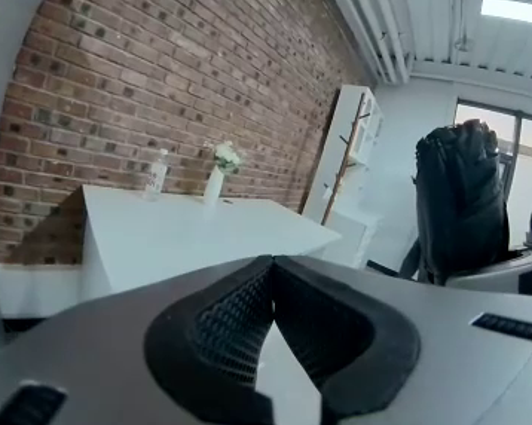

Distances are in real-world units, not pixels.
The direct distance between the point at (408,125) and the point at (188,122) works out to 2.8 m.
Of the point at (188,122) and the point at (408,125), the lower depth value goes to the point at (188,122).
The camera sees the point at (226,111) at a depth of 1.1 m.
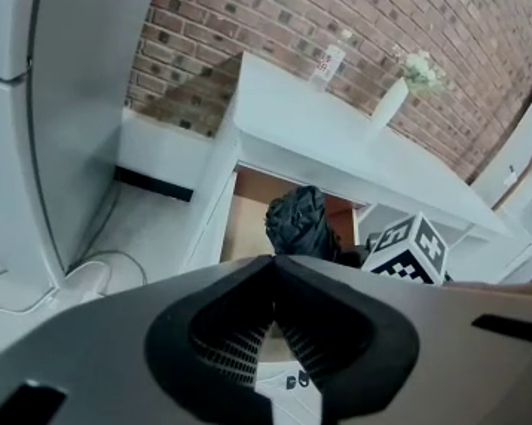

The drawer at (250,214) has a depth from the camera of 0.5 m.
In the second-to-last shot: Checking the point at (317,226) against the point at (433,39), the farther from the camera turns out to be the point at (433,39).
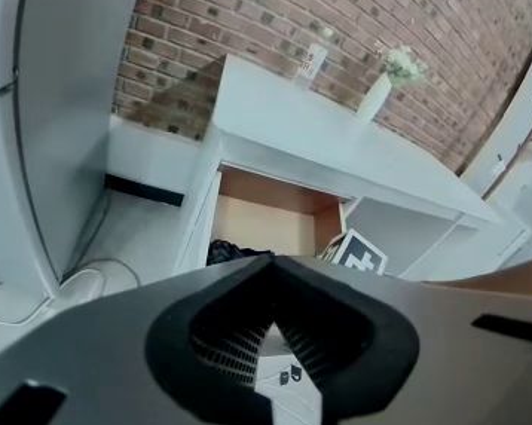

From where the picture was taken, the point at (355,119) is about 0.7 m away.
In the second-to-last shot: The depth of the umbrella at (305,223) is 0.3 m.
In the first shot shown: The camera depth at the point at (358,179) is 2.4 m.
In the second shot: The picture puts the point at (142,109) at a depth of 0.7 m.
